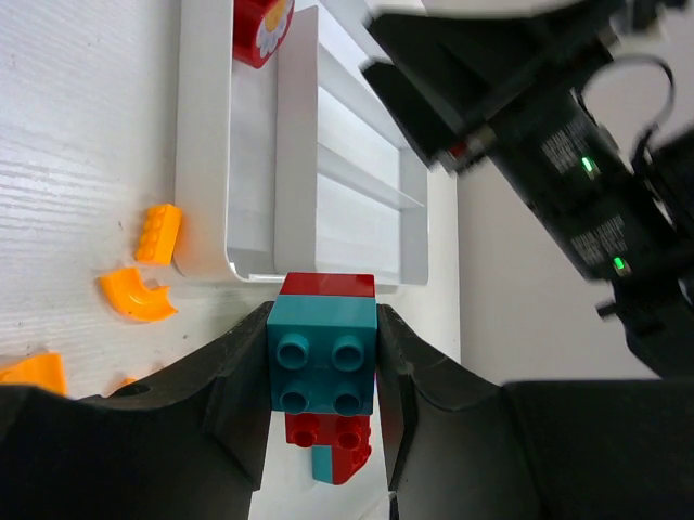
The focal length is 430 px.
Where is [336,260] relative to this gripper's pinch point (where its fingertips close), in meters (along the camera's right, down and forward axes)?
(-0.006, -0.021, 0.251)

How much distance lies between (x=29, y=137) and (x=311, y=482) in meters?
0.314

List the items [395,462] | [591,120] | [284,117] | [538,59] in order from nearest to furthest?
[395,462]
[538,59]
[591,120]
[284,117]

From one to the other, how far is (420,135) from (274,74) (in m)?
0.126

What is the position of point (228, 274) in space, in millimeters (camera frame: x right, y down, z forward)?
(-65, 5, 227)

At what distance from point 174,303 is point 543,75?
237 millimetres

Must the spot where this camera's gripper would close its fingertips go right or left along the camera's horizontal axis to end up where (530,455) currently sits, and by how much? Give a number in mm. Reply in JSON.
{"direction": "right", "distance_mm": 21}

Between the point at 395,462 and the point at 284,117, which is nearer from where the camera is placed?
the point at 395,462

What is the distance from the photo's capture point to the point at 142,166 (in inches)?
8.94

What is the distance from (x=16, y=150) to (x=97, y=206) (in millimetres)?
39

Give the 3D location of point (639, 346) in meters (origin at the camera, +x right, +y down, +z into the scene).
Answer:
(0.179, 0.049, 0.259)

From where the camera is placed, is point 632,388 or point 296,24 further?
point 296,24

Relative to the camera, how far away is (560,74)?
0.219 meters

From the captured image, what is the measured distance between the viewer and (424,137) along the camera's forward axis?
0.289 m

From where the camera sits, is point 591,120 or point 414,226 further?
point 414,226

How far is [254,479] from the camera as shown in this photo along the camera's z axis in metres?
0.104

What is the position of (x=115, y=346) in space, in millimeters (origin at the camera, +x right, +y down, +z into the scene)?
(-117, 40, 210)

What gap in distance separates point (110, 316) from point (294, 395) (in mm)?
132

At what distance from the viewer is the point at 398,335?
109 millimetres

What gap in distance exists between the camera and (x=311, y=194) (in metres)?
0.303

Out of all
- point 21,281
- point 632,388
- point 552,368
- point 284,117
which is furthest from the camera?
point 552,368

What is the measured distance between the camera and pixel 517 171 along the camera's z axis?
25.0 centimetres

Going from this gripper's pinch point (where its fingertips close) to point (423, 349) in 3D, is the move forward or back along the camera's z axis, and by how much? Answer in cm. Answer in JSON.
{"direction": "back", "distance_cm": 5.1}

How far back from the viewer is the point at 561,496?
0.031 metres

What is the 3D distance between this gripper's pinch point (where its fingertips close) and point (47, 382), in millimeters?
130

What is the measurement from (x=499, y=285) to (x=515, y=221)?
4.91 inches

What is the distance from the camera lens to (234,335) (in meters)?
0.110
